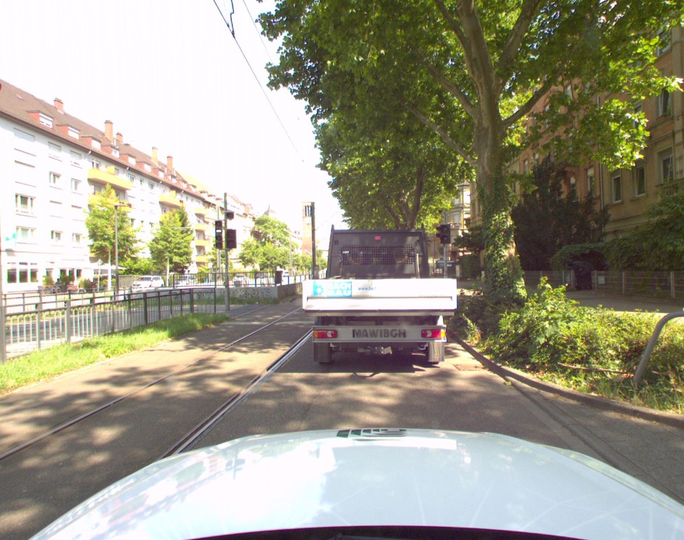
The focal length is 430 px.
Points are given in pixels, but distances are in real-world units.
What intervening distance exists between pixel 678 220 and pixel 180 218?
56.9m

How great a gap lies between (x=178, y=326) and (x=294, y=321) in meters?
3.24

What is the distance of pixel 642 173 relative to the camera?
23572 mm

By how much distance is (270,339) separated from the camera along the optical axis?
30.9 feet

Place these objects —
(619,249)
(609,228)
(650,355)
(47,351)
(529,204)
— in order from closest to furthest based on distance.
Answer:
(650,355)
(47,351)
(619,249)
(529,204)
(609,228)

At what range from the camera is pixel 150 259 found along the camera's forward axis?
174ft

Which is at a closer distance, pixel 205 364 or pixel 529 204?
pixel 205 364

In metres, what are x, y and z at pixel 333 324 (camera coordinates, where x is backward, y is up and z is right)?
(-6.31, -0.80, -0.11)

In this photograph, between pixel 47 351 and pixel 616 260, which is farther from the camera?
pixel 616 260

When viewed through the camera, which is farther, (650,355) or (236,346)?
(236,346)

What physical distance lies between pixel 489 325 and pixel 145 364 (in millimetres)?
6299

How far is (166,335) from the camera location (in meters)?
9.81

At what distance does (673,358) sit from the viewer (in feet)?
14.6

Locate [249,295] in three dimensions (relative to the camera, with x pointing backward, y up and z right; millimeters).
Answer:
(-20928, -1229, -4426)

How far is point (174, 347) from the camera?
349 inches

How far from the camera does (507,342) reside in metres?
6.49

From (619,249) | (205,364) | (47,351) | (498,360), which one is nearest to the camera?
(498,360)

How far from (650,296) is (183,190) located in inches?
2796

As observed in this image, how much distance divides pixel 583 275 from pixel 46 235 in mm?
46241

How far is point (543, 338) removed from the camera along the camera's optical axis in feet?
18.5

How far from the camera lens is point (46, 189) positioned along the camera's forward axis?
42.9 metres

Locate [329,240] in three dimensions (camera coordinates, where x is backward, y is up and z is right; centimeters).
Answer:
(-805, 55, -21)

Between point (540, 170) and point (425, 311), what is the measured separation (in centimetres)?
2349
